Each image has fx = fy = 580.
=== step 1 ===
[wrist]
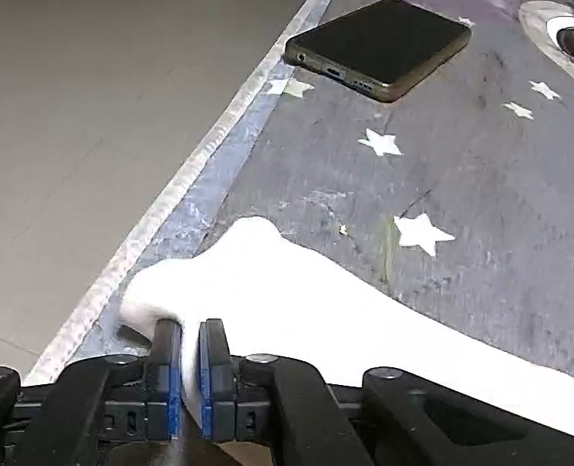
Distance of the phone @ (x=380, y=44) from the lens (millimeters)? 357
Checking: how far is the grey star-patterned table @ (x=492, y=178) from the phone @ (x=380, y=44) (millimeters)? 129
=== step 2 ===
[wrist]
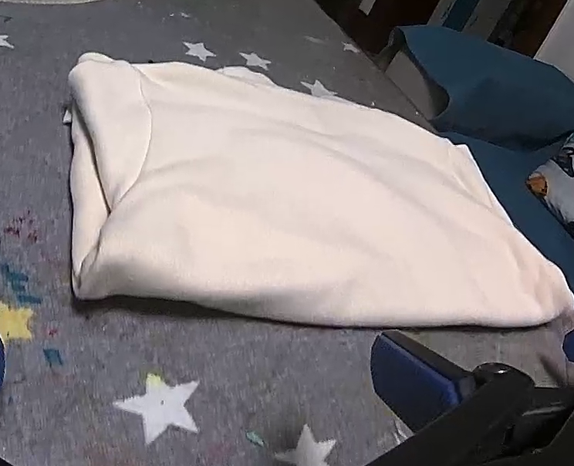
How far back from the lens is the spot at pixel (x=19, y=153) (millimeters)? 234
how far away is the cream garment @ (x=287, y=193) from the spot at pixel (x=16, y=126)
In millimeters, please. 132
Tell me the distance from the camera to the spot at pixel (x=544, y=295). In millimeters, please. 305
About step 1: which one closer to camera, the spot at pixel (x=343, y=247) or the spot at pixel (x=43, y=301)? spot at pixel (x=343, y=247)
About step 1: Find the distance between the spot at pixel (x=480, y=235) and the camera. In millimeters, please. 244
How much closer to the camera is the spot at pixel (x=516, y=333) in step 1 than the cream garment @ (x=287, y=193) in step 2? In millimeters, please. 56
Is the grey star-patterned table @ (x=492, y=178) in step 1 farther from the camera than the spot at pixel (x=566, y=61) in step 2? No
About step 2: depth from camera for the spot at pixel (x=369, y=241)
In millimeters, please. 262
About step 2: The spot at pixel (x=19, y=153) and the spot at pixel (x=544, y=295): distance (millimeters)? 285
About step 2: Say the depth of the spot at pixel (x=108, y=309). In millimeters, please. 199
